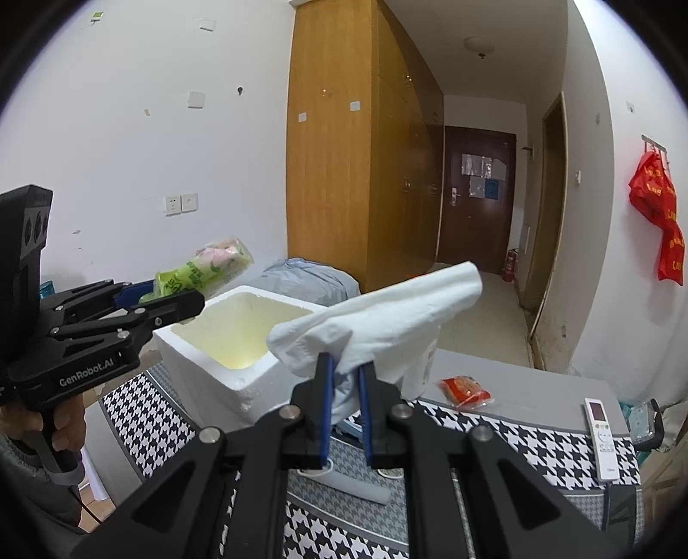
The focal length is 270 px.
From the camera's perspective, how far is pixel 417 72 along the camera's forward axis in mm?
1712

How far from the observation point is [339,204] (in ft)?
4.798

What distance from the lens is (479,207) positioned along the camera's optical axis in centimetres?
317.6

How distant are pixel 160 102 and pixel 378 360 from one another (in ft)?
4.381

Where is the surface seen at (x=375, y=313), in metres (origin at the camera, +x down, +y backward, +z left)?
(0.009, -0.121, -0.014)

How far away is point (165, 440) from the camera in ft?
0.903

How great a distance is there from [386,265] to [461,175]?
92.42 inches

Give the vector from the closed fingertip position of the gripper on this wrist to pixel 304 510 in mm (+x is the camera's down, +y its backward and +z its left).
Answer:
(208, -89, 46)

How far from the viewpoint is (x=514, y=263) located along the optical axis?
9.810 ft

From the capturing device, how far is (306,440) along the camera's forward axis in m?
0.070

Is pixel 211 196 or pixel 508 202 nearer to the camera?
pixel 211 196

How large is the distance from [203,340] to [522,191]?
384.7 centimetres

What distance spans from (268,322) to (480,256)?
12.108ft

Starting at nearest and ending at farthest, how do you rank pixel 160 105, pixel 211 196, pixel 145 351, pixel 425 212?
pixel 160 105 < pixel 145 351 < pixel 211 196 < pixel 425 212

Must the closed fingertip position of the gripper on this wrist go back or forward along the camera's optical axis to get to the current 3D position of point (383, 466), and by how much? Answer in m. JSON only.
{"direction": "back", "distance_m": 0.063}

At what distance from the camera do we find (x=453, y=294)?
4.71 inches

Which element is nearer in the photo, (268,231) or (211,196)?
(211,196)

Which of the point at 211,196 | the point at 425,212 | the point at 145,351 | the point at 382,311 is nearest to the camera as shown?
the point at 382,311

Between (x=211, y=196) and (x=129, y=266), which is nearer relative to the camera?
(x=129, y=266)

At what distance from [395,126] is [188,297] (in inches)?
70.46

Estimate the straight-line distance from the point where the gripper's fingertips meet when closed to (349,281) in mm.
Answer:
1385

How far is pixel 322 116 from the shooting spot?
51.25 inches

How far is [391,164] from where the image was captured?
1540 mm

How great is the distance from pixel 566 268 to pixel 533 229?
1273 millimetres

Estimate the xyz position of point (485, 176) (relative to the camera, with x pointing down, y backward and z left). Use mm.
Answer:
(-1595, -2978, -1926)

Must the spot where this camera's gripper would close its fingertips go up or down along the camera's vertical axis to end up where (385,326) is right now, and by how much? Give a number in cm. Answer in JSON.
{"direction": "up", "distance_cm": 2.2}

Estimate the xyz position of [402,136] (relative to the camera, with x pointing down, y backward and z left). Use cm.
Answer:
(-113.0, -163.6, -41.9)
